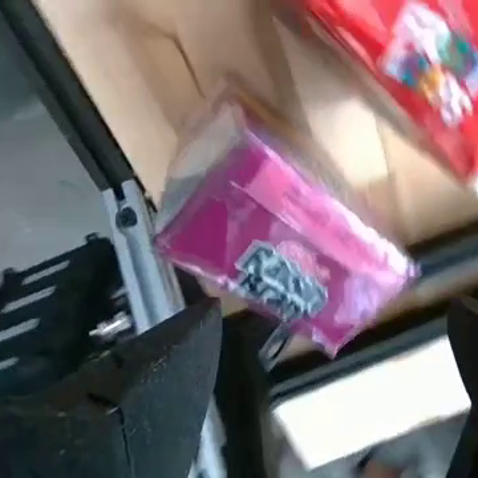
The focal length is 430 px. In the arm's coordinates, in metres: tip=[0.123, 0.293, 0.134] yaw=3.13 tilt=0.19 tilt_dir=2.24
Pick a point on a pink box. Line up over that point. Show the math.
Pink box: at (279, 259)
Where the gripper would land: (333, 276)
Error right in the image ≈ -0.015 m
Error up in the image ≈ 0.008 m
Image right, in the arm's axes = (cos(yaw), sin(yaw)) = (cos(3.13), sin(3.13)) = (-1.000, 0.012)
Image up, in the arm's axes = (-sin(yaw), cos(yaw)) = (-0.012, -1.000)
Move = error right · image right + error up · image up = -0.015 · (-1.000, 0.012) + 0.008 · (-0.012, -1.000) = (0.015, -0.008) m
Goal = tip + move = (0.123, 0.293) + (0.015, -0.008) = (0.138, 0.285) m
Length of the move = √(0.015² + (-0.008)²) = 0.017 m
Already lined up (within 0.02 m)? 0.017 < 0.02, so yes
